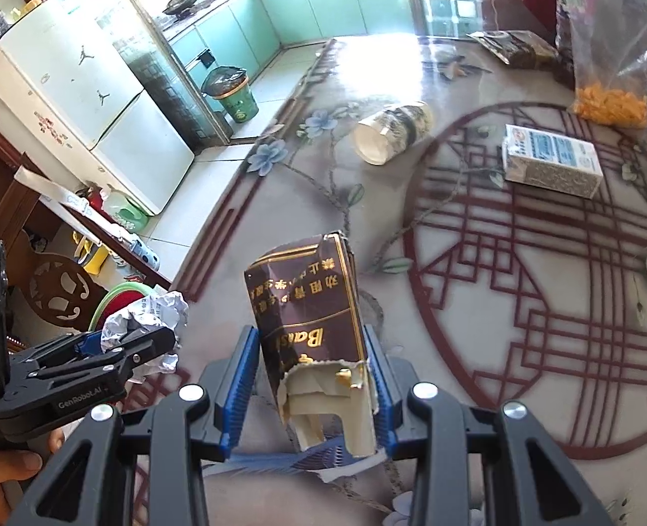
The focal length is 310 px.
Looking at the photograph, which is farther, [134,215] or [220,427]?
[134,215]

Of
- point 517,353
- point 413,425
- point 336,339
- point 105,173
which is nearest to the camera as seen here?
point 413,425

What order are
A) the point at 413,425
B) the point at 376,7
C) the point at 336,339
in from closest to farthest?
1. the point at 413,425
2. the point at 336,339
3. the point at 376,7

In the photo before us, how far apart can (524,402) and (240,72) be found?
6.782 ft

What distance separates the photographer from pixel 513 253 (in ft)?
0.794

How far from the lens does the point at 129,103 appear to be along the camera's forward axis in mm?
1260

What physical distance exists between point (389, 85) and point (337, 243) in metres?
0.407

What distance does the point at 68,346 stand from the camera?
0.169 meters

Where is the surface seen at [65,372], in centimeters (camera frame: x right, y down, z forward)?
(-14.5, 6.4, 12.2)

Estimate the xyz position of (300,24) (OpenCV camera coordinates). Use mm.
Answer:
(-176, -2062, 2089)

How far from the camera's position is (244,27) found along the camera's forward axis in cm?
186.4

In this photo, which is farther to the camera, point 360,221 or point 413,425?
point 360,221

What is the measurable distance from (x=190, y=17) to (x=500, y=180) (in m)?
2.305

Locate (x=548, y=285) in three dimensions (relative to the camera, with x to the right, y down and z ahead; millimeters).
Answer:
(198, 21, 218)

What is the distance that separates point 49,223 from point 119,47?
1.845 m

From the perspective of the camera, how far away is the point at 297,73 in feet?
6.632

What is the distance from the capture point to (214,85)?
164.0 cm

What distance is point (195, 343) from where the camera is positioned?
290 millimetres

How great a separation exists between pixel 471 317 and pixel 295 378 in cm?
18.5

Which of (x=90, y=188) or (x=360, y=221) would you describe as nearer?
(x=360, y=221)

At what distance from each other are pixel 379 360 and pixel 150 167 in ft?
5.944

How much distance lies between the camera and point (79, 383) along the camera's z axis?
110 mm

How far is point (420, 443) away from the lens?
2.48 inches
